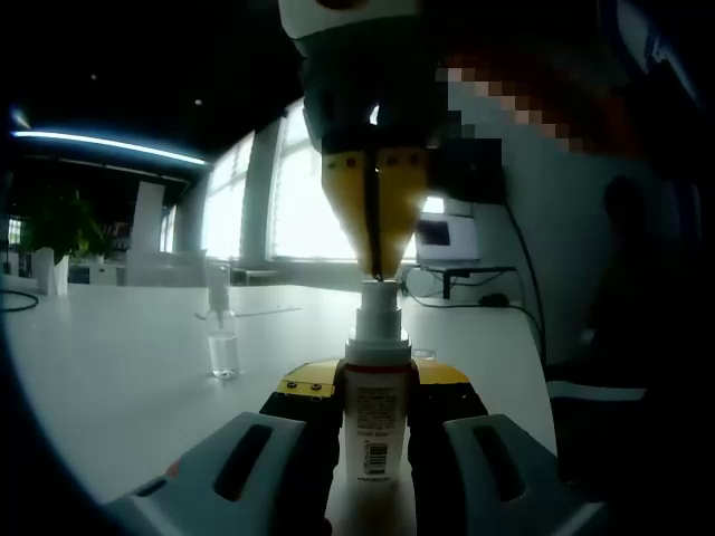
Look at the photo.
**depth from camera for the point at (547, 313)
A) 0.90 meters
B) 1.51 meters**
A

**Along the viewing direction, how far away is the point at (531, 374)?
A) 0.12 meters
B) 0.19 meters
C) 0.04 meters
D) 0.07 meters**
B

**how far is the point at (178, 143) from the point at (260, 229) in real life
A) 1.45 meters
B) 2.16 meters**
B

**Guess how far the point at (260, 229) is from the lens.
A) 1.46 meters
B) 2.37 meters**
B

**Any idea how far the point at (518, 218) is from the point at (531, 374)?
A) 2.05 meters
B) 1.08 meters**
B

